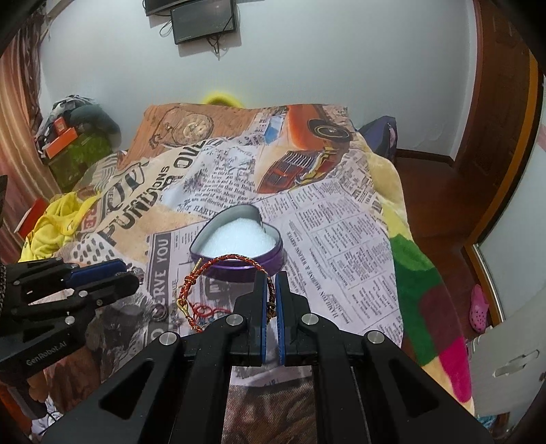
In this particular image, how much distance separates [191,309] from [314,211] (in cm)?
19.8

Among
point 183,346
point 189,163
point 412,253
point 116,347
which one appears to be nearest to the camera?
point 183,346

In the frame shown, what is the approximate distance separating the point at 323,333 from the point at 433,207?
1477mm

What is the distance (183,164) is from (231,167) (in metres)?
0.10

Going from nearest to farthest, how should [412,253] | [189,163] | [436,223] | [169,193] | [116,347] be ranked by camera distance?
[116,347]
[412,253]
[169,193]
[189,163]
[436,223]

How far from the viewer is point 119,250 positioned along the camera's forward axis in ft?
0.76

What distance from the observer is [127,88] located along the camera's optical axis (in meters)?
1.04

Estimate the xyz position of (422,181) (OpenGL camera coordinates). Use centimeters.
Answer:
(113.8, 30.8, -129.1)

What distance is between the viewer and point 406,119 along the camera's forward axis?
4.147 ft

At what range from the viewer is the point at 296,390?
0.12m

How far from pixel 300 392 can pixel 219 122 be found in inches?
25.37

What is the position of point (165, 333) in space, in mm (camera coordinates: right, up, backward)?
(-40, -41, -64)

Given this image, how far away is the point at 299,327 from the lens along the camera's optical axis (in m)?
0.07

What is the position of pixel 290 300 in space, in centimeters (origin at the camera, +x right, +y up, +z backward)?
(0.8, -3.5, -9.0)

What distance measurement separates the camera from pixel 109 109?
1127 millimetres

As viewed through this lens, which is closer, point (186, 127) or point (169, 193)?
point (169, 193)

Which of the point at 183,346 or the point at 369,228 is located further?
the point at 369,228

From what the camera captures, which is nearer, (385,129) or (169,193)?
(169,193)

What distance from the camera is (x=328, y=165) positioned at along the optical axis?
1.289 feet

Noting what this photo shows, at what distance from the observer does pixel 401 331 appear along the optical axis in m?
0.15

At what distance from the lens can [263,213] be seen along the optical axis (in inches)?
11.79

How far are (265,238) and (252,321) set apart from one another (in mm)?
166

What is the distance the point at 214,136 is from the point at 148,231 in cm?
38.1
